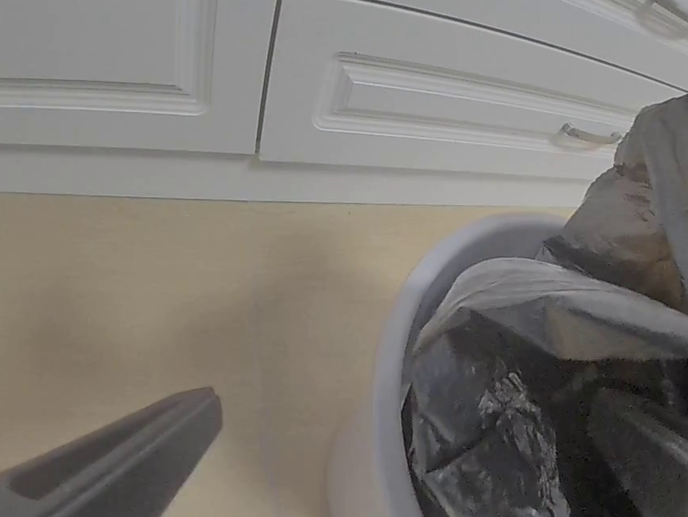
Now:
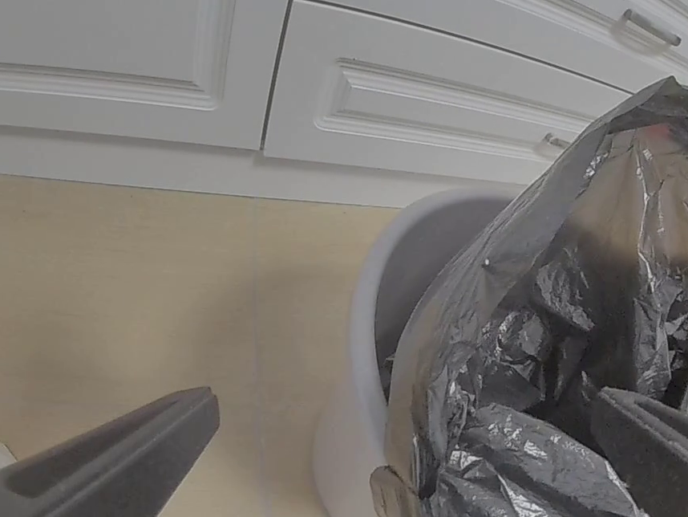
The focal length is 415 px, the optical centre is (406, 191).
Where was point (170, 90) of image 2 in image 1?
[153, 95]
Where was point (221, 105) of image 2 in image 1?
[210, 109]
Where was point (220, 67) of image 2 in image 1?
[206, 67]
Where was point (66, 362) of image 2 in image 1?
[63, 396]
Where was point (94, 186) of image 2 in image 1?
[81, 198]
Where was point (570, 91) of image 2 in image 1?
[591, 79]
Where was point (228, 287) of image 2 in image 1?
[229, 304]
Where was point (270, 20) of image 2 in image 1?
[259, 13]
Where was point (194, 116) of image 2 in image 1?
[181, 121]
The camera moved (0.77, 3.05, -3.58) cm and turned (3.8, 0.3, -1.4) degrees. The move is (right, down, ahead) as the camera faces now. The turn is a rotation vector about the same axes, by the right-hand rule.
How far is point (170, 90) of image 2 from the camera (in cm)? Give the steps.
In image 1: (153, 95)
Lens distortion: too large to triangulate
Depth: about 36.7 cm
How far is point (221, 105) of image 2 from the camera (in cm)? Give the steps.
In image 1: (210, 109)
Lens distortion: too large to triangulate
Depth: about 39.4 cm
